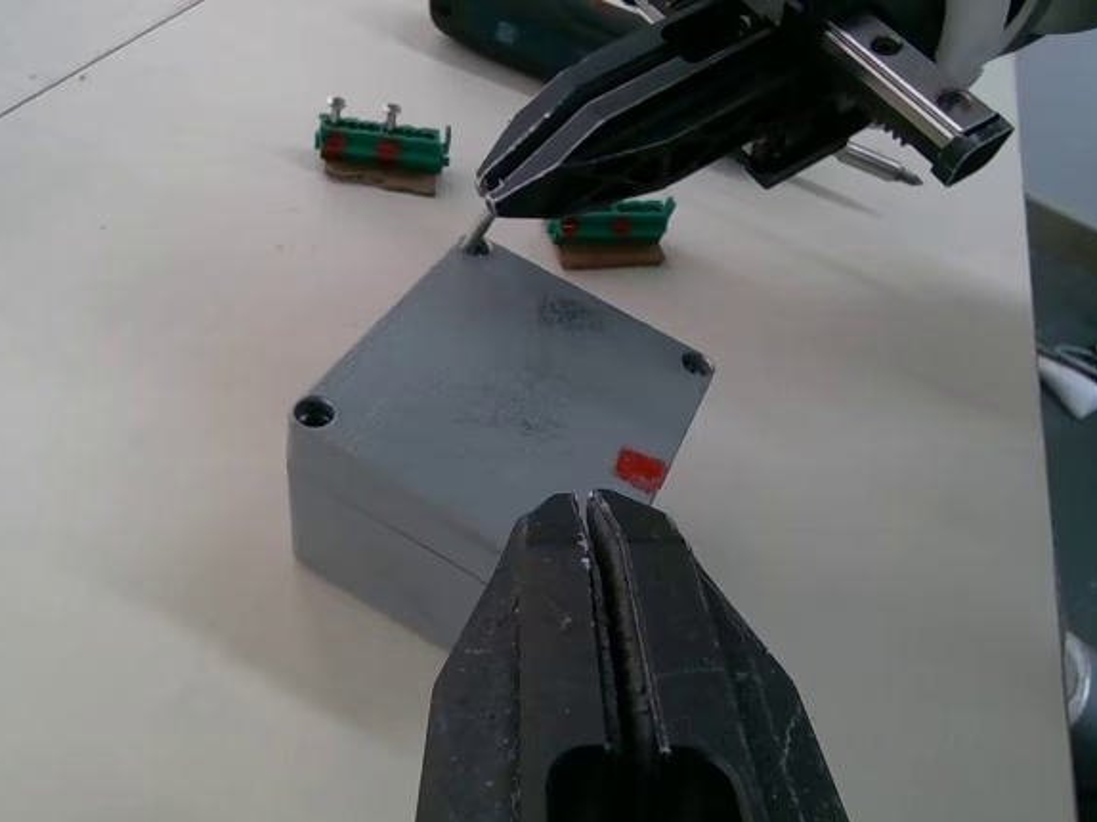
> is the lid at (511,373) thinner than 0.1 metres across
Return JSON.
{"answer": true}
